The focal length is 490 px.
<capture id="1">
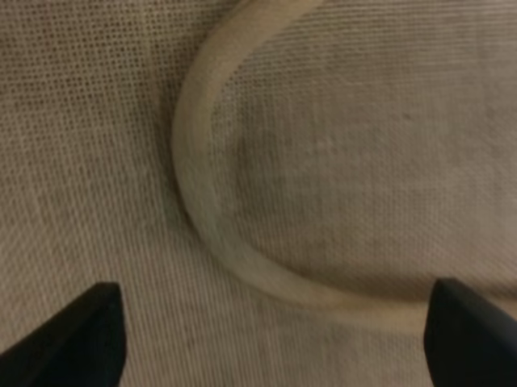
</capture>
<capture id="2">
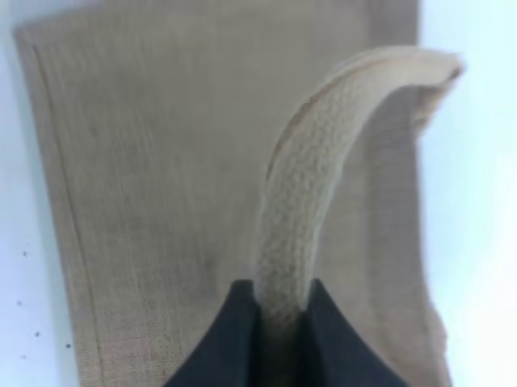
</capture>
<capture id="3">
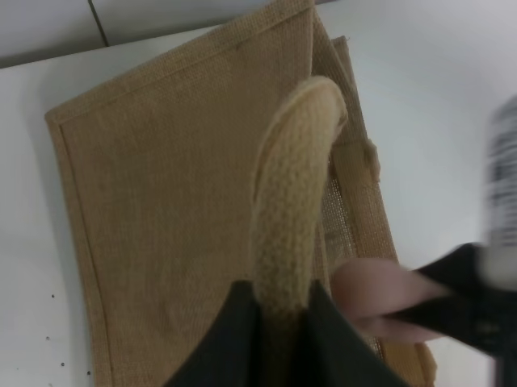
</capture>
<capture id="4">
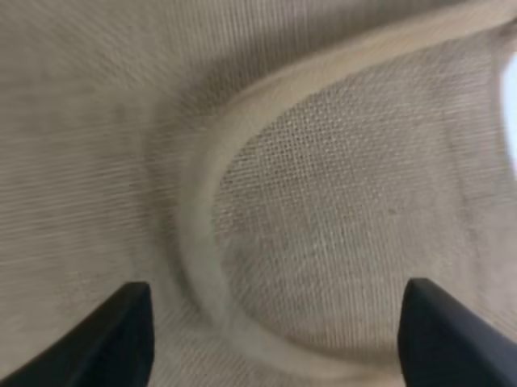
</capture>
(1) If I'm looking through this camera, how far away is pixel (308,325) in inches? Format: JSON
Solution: {"answer_in": 8.0}
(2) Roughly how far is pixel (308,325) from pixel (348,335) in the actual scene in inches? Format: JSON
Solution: {"answer_in": 0.7}
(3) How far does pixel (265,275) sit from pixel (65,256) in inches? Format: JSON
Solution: {"answer_in": 3.0}
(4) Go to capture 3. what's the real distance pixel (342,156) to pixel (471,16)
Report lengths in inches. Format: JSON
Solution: {"answer_in": 7.1}
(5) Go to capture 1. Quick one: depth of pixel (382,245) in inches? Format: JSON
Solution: {"answer_in": 8.0}
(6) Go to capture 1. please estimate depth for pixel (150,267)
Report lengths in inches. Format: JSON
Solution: {"answer_in": 7.7}
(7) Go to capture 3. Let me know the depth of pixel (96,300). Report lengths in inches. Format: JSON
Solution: {"answer_in": 16.5}
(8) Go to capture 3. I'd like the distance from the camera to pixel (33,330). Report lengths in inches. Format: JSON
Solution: {"answer_in": 16.7}
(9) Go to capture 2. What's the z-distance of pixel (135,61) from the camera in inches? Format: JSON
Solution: {"answer_in": 12.8}
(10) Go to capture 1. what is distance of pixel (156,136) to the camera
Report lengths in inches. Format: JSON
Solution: {"answer_in": 7.2}
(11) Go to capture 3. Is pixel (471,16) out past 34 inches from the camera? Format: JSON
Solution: {"answer": false}
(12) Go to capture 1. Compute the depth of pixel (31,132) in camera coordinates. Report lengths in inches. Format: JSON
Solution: {"answer_in": 7.0}
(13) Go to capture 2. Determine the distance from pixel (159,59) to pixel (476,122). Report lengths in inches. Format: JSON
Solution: {"answer_in": 8.5}
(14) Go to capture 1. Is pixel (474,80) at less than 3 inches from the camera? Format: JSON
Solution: {"answer": false}
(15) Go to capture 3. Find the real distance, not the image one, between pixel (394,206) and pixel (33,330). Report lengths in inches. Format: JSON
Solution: {"answer_in": 12.9}
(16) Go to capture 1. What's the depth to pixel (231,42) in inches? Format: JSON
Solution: {"answer_in": 6.9}
